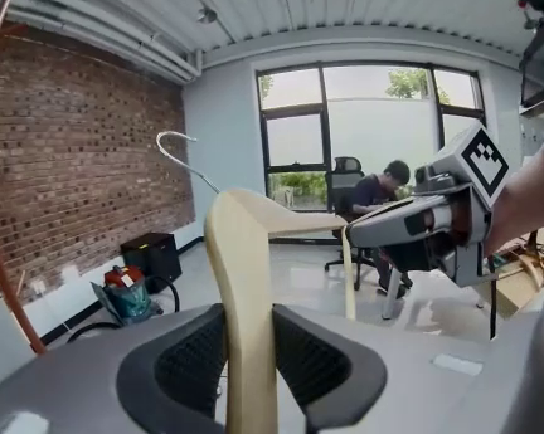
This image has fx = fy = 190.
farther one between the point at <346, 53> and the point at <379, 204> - The point at <346, 53>
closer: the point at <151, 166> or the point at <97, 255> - The point at <97, 255>
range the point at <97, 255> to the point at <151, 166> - 3.9 feet
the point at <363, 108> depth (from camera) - 7.7 feet
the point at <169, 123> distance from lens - 7.2 feet
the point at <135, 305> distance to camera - 3.7 feet
